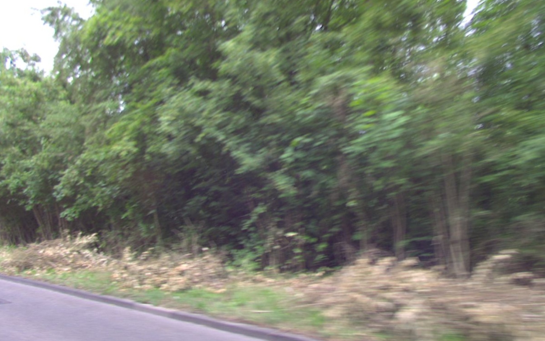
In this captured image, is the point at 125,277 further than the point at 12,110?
No

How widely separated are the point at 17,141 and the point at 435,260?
1518 centimetres

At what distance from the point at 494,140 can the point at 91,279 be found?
311 inches

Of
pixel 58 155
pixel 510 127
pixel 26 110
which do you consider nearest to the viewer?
pixel 510 127

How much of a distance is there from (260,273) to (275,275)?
1.15 feet

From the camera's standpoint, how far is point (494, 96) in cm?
747

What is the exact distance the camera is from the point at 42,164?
15725mm

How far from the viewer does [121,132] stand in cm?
982

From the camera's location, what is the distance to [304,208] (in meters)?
10.7

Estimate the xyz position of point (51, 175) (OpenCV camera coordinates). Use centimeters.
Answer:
(-747, 20, 1553)

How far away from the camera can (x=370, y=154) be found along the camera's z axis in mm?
8047

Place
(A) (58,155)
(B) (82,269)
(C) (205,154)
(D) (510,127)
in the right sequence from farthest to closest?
1. (A) (58,155)
2. (B) (82,269)
3. (C) (205,154)
4. (D) (510,127)

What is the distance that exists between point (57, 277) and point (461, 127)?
8834 mm

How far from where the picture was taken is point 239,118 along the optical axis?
10.00 m

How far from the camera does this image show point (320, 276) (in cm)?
917

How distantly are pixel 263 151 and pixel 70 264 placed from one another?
18.3 ft

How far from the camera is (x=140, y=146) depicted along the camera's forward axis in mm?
10257

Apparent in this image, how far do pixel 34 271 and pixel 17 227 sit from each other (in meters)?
12.1

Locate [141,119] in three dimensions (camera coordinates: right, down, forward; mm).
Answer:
(-2752, -1033, 9774)

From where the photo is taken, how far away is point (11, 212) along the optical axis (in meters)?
21.3

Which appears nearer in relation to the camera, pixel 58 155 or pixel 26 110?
pixel 58 155

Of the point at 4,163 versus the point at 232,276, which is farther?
the point at 4,163

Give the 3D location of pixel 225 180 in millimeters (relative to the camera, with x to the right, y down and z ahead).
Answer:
(-1281, 265, 12453)
